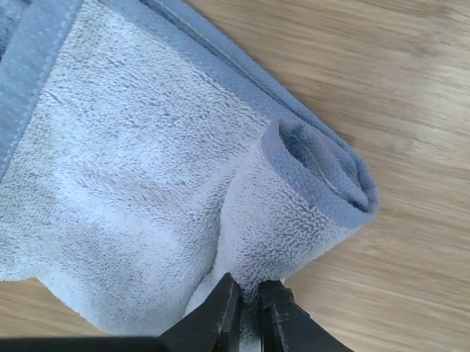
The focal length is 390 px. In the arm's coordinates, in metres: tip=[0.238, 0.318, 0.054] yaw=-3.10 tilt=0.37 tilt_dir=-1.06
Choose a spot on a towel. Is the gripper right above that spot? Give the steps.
Towel: at (128, 163)
Spot straight below the gripper: (250, 281)
Offset right in the image ≈ -0.056 m
Offset up in the image ≈ 0.034 m
Image right, in the arm's axes = (cos(yaw), sin(yaw)) = (cos(-3.10), sin(-3.10)) = (-0.999, -0.042)
Image up, in the arm's axes = (-sin(yaw), cos(yaw)) = (0.042, -0.999)
Move = offset right × image right + offset up × image up = -0.056 × (-0.999, -0.042) + 0.034 × (0.042, -0.999) = (0.057, -0.032) m
New position = tip + move = (0.238, 0.318) + (0.057, -0.032) = (0.295, 0.286) m
Distance to move = √(0.057² + (-0.032)²) = 0.065 m
Lined up (within 0.02 m)? 0.065 ≥ 0.02, so no
